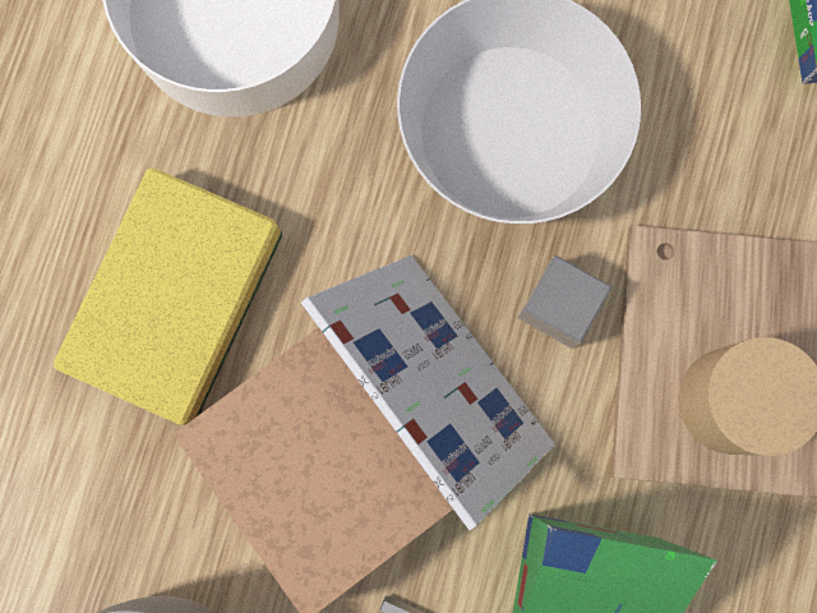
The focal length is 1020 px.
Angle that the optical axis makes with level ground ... 82°
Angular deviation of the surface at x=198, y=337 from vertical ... 90°
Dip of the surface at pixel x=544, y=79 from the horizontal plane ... 0°
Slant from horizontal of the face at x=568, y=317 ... 0°
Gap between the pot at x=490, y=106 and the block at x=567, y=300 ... 0.017 metres
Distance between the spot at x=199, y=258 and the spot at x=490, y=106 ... 0.166 metres
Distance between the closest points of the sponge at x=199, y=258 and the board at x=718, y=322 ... 0.174 metres
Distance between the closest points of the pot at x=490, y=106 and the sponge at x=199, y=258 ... 0.074 metres
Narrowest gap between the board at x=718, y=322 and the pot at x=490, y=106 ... 0.029 metres
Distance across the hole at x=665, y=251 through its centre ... 0.009 metres
